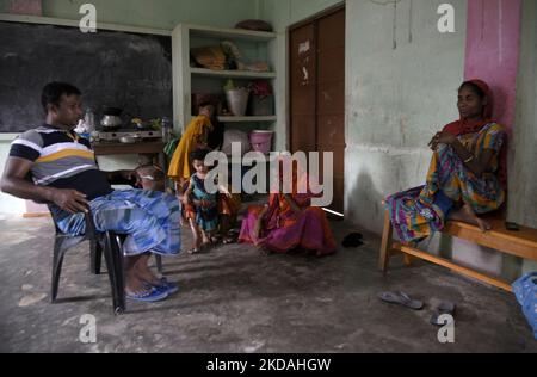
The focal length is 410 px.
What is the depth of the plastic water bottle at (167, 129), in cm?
489.3
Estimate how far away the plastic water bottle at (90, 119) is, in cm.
461.3
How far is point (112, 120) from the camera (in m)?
4.508
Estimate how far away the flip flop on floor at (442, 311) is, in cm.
218.8
